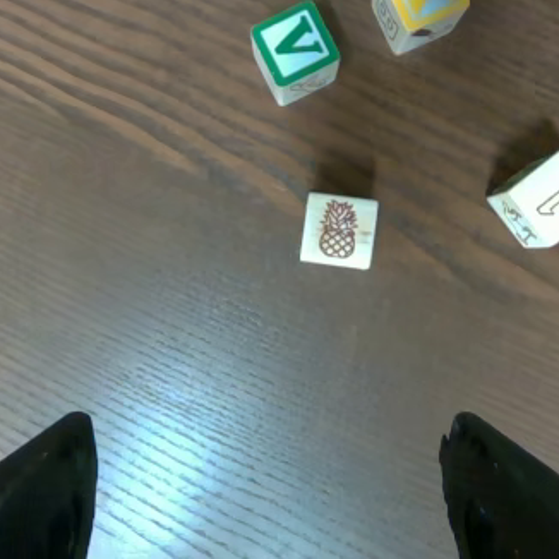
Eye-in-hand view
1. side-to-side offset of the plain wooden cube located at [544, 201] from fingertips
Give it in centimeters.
right 11.8
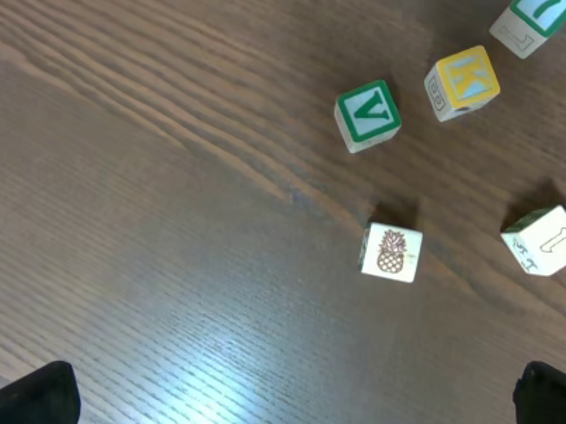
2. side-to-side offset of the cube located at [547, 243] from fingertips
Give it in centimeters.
right 14.5
